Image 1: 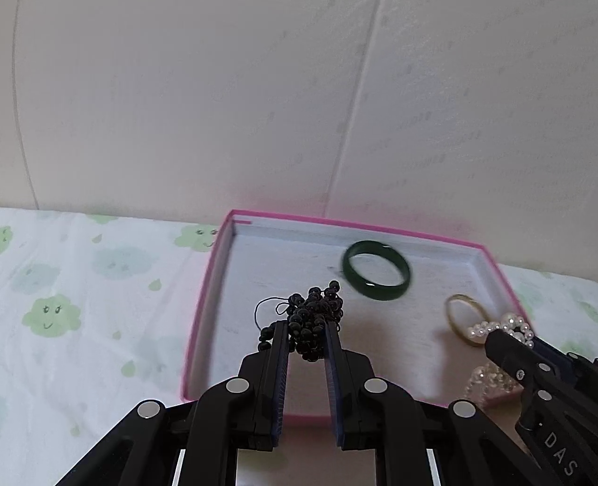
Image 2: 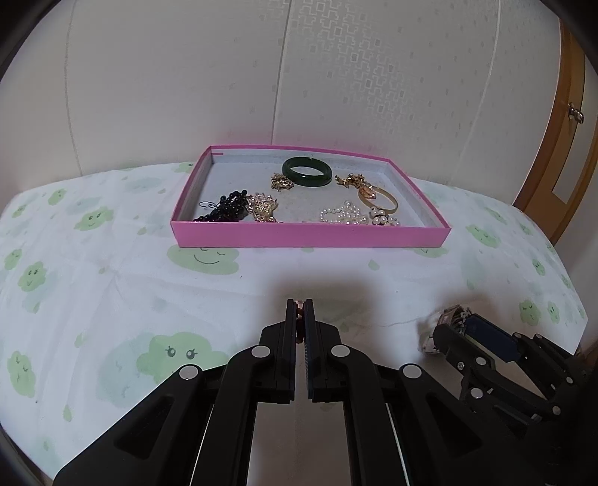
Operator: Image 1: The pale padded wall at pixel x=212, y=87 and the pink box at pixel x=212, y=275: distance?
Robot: 16 centimeters.
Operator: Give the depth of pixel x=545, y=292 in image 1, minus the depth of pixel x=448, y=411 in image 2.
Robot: 26 centimeters.
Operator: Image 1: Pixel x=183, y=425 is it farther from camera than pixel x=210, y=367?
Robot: No.
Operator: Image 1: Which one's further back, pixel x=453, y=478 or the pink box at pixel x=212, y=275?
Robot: The pink box at pixel x=212, y=275.
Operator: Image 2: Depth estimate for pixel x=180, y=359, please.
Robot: 13 centimeters.
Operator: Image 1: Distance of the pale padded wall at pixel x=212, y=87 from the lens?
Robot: 22 centimeters.
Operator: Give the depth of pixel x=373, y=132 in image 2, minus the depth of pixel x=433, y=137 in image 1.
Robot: 9 centimeters.
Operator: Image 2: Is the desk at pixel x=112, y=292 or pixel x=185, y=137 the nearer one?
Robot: The desk at pixel x=112, y=292.
